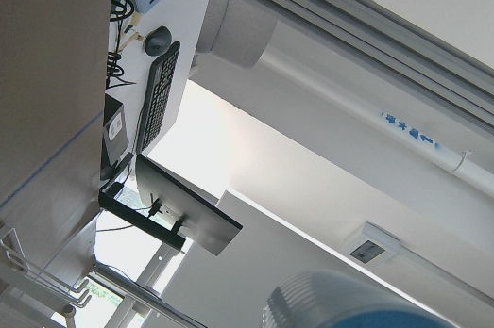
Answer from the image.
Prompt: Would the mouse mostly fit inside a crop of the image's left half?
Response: yes

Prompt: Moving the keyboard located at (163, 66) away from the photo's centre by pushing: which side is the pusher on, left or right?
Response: right

